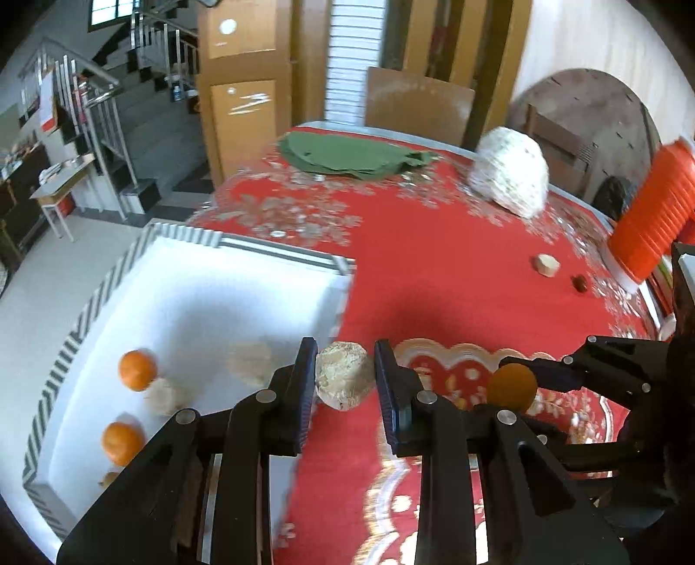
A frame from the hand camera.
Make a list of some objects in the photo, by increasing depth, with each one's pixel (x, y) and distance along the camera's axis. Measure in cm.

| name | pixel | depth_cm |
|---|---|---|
| white textured ball | [345, 374] | 11.0 |
| white textured ball | [162, 397] | 14.2 |
| white textured ball | [252, 363] | 16.6 |
| small beige block | [546, 265] | 27.2 |
| white textured ball | [510, 169] | 33.0 |
| green cloth | [363, 158] | 37.9 |
| brown wooden chair | [413, 104] | 78.1 |

